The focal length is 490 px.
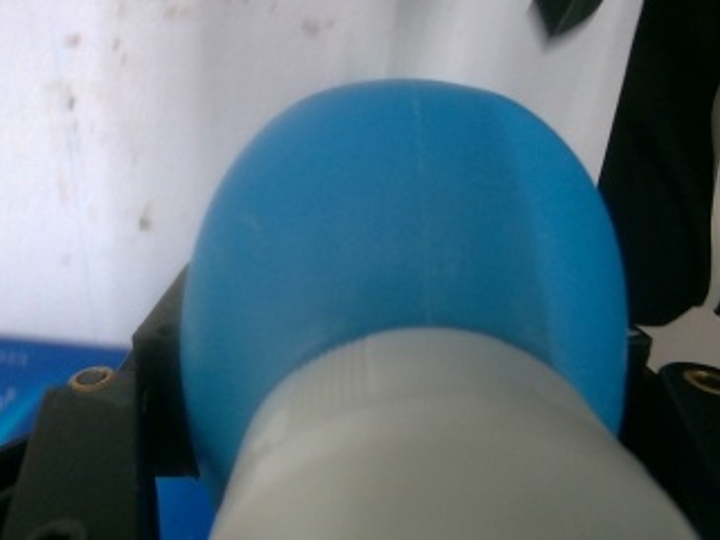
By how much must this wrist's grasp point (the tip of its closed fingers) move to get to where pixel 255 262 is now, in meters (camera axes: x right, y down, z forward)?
(-0.018, -0.008, -0.033)

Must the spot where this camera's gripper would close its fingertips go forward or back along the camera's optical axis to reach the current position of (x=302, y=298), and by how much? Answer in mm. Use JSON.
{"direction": "back", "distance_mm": 37}

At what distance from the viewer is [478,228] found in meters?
0.080

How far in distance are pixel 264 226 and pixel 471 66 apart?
0.211m

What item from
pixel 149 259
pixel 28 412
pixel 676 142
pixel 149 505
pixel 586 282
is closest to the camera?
pixel 149 505

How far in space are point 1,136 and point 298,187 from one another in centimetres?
26.6

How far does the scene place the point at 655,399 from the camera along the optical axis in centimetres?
9.0

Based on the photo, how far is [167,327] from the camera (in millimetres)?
93

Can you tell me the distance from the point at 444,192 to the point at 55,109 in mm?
260

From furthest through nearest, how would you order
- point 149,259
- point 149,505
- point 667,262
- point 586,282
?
point 667,262 → point 149,259 → point 586,282 → point 149,505

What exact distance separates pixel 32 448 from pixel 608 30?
0.290 metres

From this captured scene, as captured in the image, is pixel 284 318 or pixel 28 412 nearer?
pixel 284 318

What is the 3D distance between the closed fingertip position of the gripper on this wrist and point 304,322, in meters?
0.039

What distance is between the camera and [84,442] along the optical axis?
0.220 ft

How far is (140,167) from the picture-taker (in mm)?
264

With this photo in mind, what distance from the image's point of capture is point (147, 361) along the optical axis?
9.1 centimetres

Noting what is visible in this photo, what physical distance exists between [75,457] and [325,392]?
3.6cm

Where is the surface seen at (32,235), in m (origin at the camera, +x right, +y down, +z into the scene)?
(-0.198, -0.021, 0.276)

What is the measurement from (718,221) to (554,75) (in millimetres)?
199

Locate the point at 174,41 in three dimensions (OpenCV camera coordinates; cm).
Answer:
(-9.6, -11.8, 24.3)

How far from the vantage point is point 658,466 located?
86 mm

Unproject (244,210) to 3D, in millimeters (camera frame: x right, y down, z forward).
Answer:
(-20, -10, 83)

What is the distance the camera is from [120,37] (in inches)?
9.49

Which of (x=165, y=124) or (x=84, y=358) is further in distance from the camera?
(x=84, y=358)

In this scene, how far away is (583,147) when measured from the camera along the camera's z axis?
0.890 feet

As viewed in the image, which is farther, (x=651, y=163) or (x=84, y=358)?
(x=651, y=163)

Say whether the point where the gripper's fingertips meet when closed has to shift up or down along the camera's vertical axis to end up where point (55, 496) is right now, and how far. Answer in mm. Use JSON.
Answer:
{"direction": "down", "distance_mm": 22}
